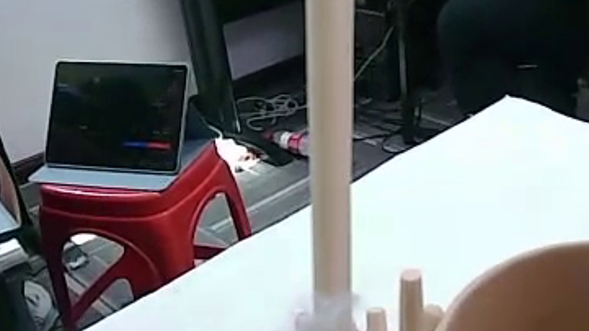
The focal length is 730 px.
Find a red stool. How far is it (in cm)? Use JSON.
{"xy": [152, 227], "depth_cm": 124.9}
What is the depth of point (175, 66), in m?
1.315
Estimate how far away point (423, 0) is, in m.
2.484
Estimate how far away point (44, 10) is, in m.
2.191
